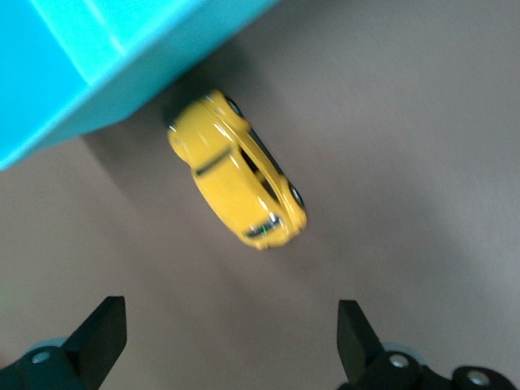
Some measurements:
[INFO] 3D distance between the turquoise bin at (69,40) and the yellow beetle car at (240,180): 0.15m
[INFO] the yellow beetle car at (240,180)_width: 0.05m
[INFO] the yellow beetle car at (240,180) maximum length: 0.10m
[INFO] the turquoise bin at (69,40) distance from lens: 0.24m
